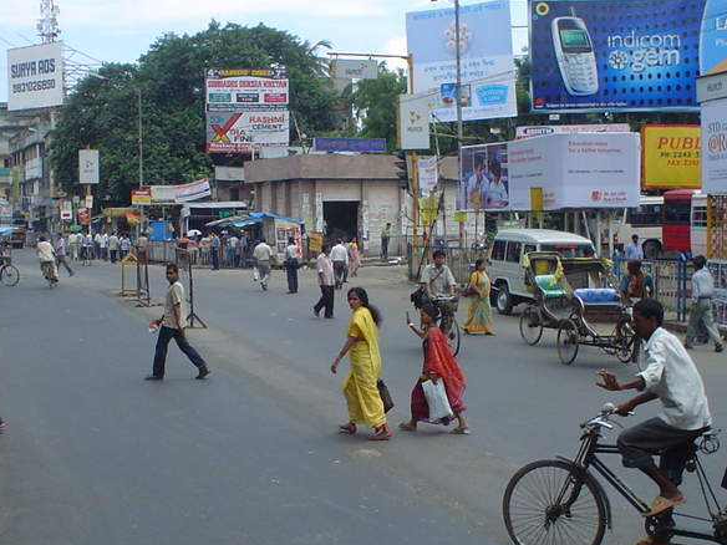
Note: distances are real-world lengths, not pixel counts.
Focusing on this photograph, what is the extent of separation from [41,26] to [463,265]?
187 feet

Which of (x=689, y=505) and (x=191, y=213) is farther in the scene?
(x=191, y=213)

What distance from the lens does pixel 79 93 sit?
61.7 meters

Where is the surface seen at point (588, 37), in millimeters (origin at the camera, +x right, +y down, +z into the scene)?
(8925, -9343, 40858)

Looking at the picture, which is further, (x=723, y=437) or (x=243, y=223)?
(x=243, y=223)

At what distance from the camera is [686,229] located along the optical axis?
3828 centimetres

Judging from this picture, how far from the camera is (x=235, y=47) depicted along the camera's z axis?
60.1 m

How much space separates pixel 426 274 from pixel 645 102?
1005 inches

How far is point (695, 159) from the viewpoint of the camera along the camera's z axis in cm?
4244

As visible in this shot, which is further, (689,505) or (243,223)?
(243,223)

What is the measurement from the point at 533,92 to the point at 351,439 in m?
32.9

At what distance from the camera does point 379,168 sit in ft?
156

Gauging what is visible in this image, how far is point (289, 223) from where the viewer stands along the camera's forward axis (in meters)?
43.1

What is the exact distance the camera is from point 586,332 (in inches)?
604

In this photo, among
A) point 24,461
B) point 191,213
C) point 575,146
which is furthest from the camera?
point 191,213

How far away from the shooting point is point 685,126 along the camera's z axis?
4283cm

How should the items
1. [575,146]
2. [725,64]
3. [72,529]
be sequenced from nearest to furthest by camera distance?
[72,529] → [725,64] → [575,146]

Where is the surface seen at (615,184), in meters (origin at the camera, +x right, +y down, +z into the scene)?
(6.67, -2.32, 27.16)

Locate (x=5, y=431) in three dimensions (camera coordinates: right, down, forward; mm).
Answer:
(-3750, 1662, 10341)

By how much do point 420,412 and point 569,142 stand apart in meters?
17.7

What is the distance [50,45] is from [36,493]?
5874 centimetres

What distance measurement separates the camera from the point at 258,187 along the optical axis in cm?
5302

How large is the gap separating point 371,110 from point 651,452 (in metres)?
60.3
